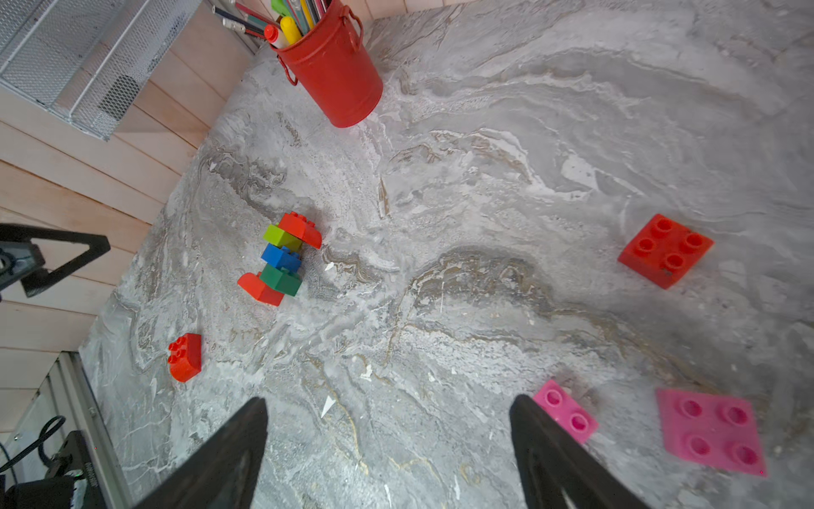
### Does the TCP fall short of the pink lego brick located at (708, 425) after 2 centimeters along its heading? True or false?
True

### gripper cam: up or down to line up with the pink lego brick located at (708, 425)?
That's a move down.

